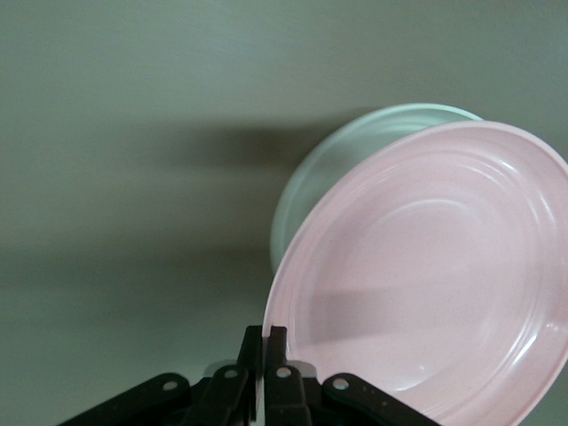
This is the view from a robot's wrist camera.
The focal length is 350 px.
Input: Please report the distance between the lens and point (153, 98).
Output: About 0.220 metres from the camera.
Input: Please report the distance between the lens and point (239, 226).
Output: About 0.258 metres from the camera.
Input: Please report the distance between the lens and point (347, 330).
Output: About 0.173 metres from the camera.
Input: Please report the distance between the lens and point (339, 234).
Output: About 0.158 metres from the camera.
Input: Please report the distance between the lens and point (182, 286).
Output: About 0.270 metres from the camera.
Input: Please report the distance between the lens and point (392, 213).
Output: About 0.161 metres from the camera.
